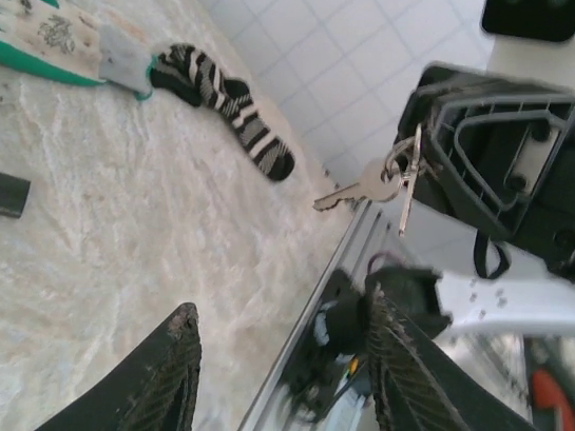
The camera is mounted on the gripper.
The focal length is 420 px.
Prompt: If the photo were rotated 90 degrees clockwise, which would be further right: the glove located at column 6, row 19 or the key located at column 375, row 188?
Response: the glove

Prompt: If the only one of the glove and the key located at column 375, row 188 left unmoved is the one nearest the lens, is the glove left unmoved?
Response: no

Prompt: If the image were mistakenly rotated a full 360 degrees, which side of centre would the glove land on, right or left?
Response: left

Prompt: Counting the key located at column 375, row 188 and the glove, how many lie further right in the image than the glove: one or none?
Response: one

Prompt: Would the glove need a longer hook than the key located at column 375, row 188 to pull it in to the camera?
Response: yes

